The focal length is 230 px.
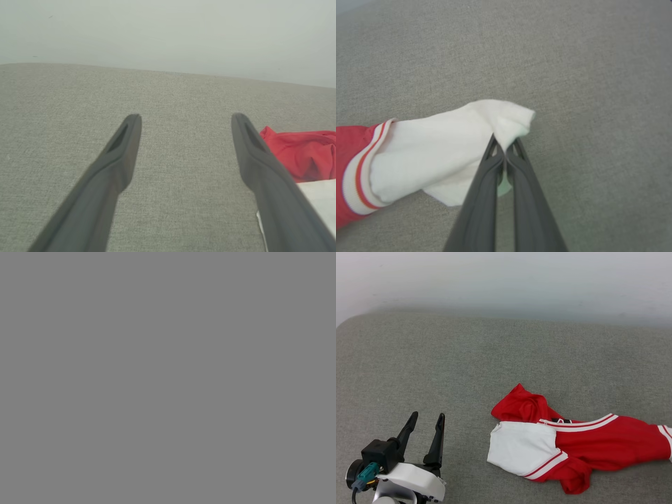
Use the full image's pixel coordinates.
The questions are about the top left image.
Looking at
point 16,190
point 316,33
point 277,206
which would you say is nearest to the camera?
point 277,206

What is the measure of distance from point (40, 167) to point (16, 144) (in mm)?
52

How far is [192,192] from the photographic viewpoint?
9.37 inches

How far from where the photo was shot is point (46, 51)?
24.44 inches

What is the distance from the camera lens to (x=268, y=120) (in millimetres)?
336

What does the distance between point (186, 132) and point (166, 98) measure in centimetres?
8.9

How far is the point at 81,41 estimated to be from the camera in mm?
599

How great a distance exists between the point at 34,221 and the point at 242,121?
0.206m

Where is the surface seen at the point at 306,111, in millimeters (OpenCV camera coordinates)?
(236, -24, 365)

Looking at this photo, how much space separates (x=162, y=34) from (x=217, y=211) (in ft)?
1.573

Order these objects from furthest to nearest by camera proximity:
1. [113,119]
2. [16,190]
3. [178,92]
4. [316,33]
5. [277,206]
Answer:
1. [316,33]
2. [178,92]
3. [113,119]
4. [16,190]
5. [277,206]

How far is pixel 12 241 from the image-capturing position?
0.661ft

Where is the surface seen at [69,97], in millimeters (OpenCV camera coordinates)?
(-148, -44, 359)

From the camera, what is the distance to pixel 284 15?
1.741 feet

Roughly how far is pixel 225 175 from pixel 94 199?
0.676ft

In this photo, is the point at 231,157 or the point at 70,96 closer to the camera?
the point at 231,157

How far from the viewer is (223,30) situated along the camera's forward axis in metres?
0.562

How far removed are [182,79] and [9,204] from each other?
1.066 ft

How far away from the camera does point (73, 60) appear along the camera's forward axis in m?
0.632

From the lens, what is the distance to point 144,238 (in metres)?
0.205

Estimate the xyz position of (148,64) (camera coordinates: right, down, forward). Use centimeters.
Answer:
(-5.6, -17.2, 62.8)

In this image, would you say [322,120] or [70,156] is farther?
[322,120]

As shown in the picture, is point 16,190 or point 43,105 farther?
point 43,105
